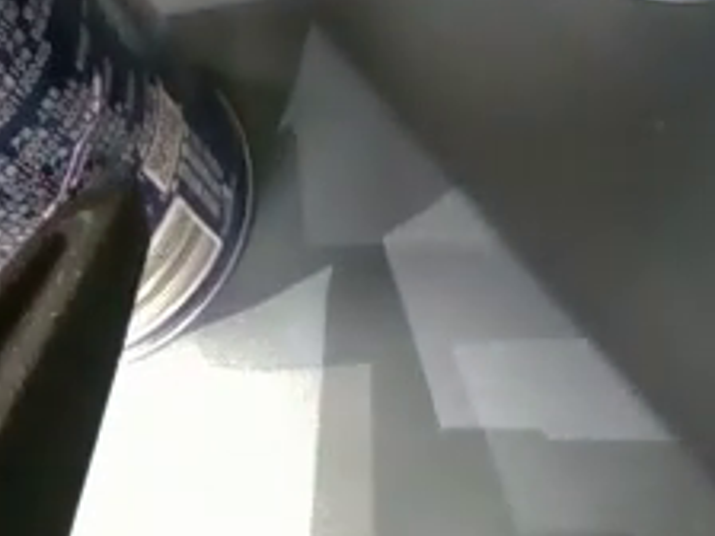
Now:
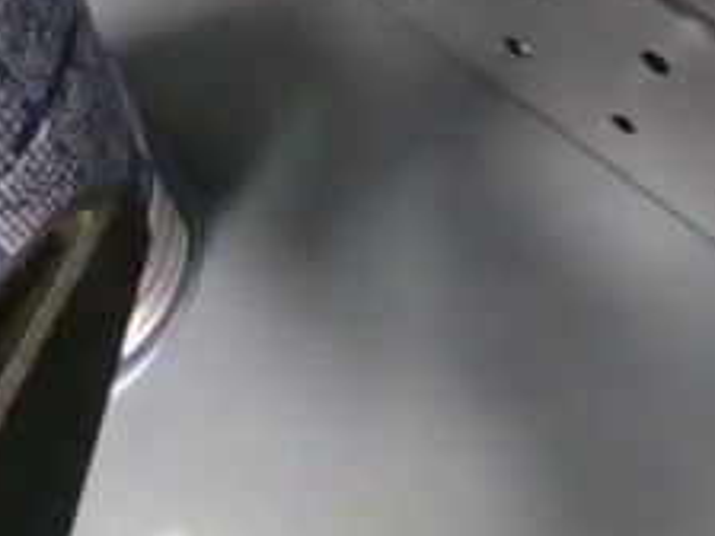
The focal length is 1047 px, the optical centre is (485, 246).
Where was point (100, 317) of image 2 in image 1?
on the gripper
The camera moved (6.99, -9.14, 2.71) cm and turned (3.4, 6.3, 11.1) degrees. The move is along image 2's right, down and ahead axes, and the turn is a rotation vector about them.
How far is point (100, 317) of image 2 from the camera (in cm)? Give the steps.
Match in image 1: it moves with the camera, so can't triangulate
Depth: about 10.8 cm
